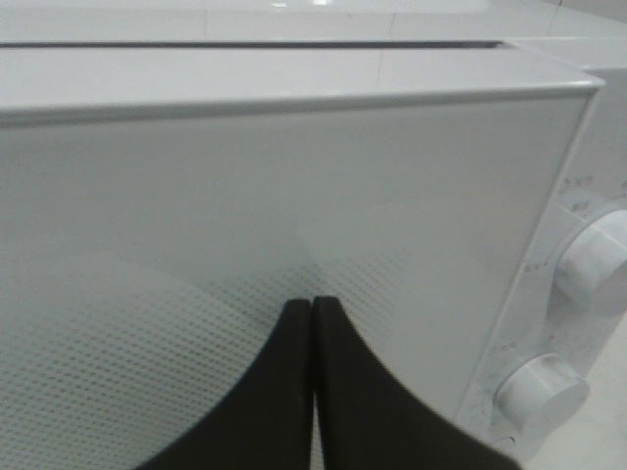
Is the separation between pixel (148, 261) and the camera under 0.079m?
no
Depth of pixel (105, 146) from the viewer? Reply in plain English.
It's roughly 0.089m from the lens.
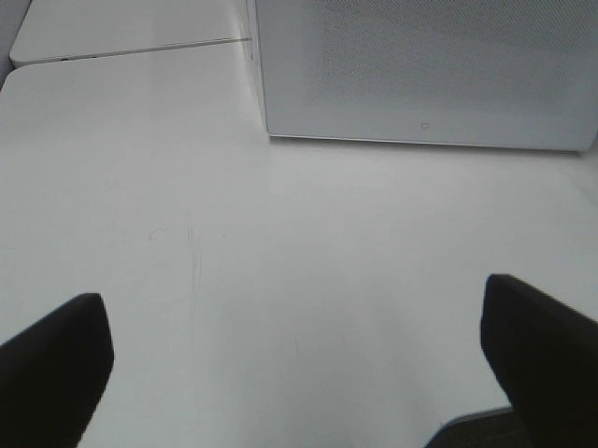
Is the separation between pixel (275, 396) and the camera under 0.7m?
yes
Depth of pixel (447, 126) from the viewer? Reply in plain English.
It's roughly 0.497m from the lens.
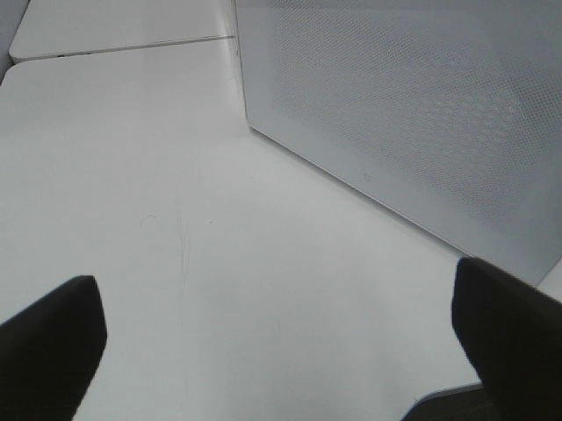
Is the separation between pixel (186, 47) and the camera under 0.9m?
yes
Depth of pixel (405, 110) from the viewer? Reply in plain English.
It's roughly 0.346m from the lens.
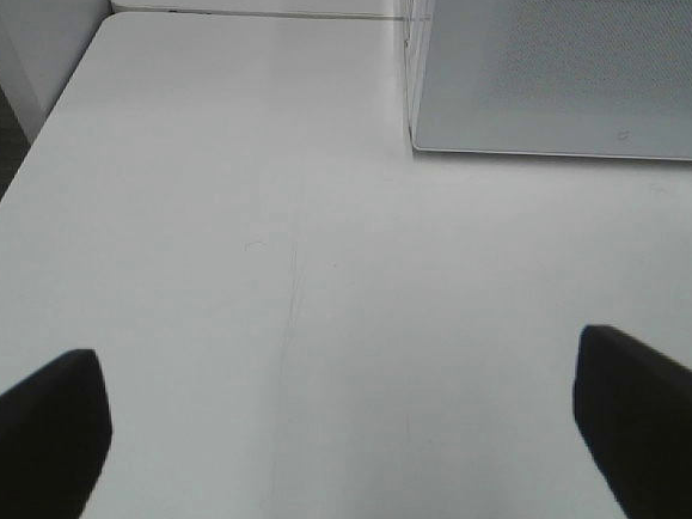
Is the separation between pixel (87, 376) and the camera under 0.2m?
yes
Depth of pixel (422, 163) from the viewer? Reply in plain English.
It's roughly 0.536m from the lens.
